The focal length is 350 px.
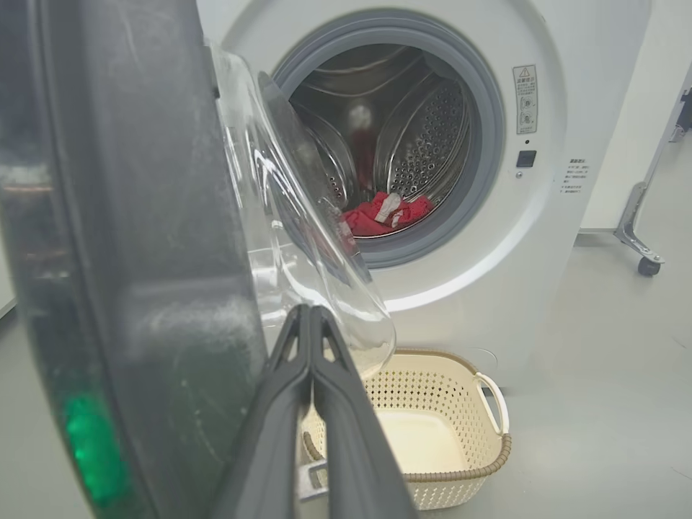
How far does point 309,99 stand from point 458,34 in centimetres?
37.7

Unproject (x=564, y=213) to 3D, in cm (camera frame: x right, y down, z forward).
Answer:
(27.7, -5.9, 48.6)

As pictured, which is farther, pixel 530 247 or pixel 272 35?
pixel 530 247

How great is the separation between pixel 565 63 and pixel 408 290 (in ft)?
1.105

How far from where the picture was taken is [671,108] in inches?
37.81

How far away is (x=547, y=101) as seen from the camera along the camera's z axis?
42.3 cm

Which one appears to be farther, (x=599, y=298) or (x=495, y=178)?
(x=599, y=298)

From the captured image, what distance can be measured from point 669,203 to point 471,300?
1457 mm

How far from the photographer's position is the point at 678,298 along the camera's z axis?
96.6 cm

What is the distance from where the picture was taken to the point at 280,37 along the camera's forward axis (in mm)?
374

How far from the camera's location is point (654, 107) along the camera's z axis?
95.8 cm

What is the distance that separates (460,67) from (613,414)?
2.122ft

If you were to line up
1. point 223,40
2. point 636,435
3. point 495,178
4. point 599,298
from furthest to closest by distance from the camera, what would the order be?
1. point 599,298
2. point 636,435
3. point 495,178
4. point 223,40

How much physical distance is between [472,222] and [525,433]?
37.9cm

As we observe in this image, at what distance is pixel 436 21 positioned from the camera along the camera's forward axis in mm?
377

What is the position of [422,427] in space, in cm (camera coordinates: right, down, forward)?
(12.6, 28.2, 61.7)

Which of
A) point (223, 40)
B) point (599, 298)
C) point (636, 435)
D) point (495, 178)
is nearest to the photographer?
point (223, 40)

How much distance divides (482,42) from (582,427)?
626mm

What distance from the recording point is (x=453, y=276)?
0.549 metres

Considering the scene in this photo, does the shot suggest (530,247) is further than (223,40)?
Yes

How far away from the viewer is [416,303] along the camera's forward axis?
0.561 meters

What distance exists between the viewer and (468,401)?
1.864 ft

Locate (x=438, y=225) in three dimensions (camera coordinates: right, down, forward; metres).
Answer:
(0.126, -0.046, 0.511)
